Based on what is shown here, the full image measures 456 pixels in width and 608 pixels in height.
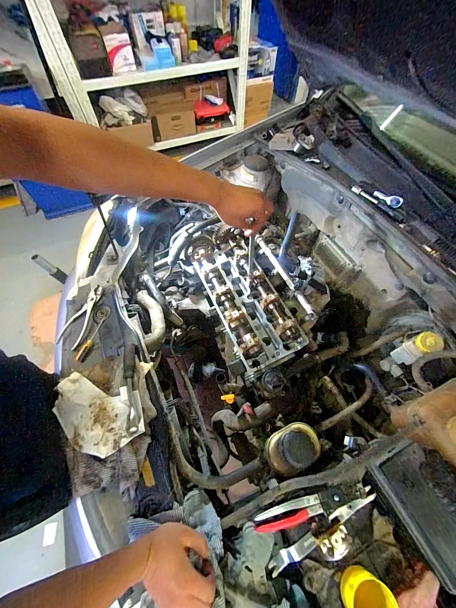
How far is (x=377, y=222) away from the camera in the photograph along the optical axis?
0.648 meters

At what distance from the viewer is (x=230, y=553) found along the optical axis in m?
0.448

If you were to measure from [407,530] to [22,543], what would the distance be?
139.1cm

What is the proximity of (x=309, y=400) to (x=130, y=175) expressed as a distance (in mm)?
724

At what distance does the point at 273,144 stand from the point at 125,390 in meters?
0.920

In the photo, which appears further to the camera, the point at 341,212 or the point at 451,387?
the point at 341,212

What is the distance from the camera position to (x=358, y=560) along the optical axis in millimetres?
413

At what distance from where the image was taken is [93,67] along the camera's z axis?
1.831m

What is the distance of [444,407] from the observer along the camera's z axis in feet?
1.565

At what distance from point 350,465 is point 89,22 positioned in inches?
113.33

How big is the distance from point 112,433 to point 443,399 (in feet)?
2.348

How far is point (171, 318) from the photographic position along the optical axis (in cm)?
87.2

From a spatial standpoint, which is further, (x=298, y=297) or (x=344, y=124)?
(x=344, y=124)

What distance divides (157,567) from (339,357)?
619mm

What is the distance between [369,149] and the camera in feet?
2.487

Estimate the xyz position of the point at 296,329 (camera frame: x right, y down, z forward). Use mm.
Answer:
(199, 73, 682)

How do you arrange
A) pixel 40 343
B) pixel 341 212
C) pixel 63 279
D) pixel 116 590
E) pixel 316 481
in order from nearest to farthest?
pixel 116 590 → pixel 316 481 → pixel 341 212 → pixel 63 279 → pixel 40 343

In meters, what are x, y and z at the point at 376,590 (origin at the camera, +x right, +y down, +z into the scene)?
(0.236, 0.456, 0.375)

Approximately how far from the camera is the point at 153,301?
2.672 feet

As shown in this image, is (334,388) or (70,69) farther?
(70,69)

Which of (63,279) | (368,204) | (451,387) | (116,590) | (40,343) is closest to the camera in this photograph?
(116,590)

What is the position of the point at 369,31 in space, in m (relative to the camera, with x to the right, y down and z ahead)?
(0.333, -0.642, 0.557)

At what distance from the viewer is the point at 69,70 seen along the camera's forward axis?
1660 mm
